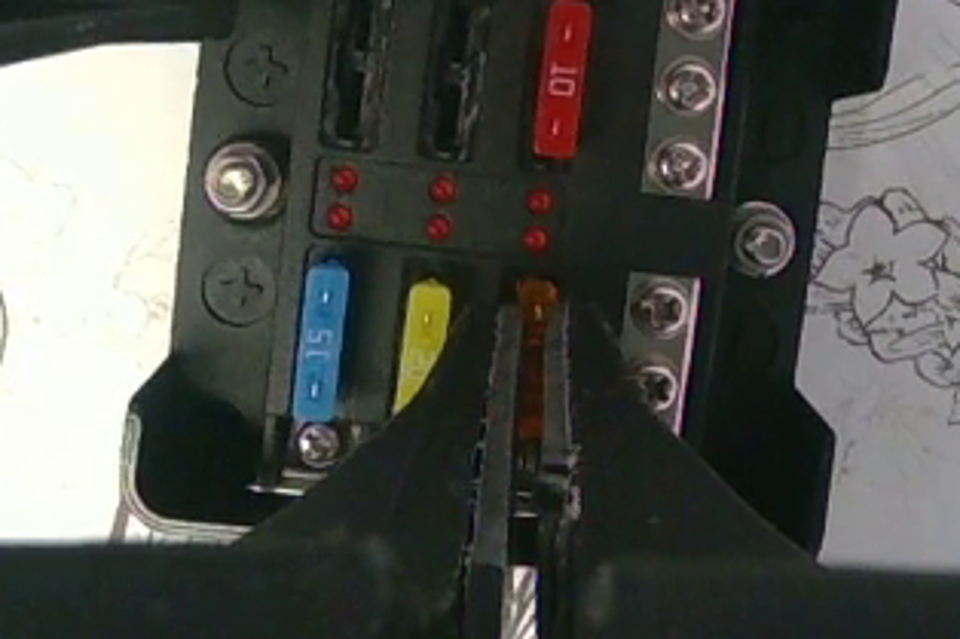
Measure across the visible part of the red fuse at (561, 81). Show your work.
True size ≈ 2.0 cm
Endpoints: (552, 160), (572, 2)
Size in pixels = √((572 − 552)² + (160 − 2)²) = 159 px
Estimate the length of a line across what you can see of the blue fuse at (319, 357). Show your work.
True size ≈ 2.0 cm
Endpoints: (313, 418), (330, 260)
Size in pixels = √((330 − 313)² + (418 − 260)²) = 159 px
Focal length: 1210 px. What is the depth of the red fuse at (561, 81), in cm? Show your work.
Depth = focal length × true size ÷ size in pixels = 1210 × 2.0 ÷ 159 = 15.2 cm
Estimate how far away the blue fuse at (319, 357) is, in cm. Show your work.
Depth = focal length × true size ÷ size in pixels = 1210 × 2.0 ÷ 159 = 15.2 cm
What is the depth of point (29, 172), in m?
0.17
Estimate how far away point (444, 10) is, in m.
0.15
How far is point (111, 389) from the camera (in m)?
0.18
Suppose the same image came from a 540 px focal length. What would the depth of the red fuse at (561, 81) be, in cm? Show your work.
Depth = focal length × true size ÷ size in pixels = 540 × 2.0 ÷ 159 = 6.8 cm
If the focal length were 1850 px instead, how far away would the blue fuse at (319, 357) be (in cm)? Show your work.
Depth = focal length × true size ÷ size in pixels = 1850 × 2.0 ÷ 159 = 23.3 cm
